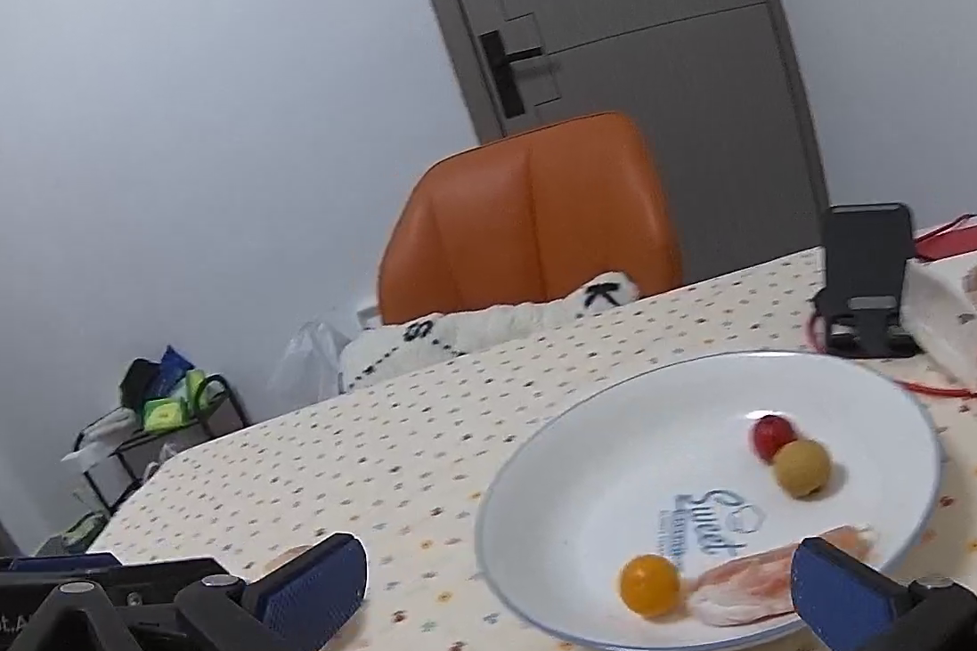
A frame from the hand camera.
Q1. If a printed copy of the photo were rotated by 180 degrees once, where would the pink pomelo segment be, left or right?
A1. left

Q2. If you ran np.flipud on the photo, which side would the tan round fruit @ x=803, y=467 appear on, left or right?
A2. right

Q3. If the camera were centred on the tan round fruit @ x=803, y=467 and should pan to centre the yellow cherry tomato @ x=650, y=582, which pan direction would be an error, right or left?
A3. right

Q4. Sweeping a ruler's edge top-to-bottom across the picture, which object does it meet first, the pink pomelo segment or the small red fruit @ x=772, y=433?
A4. the small red fruit

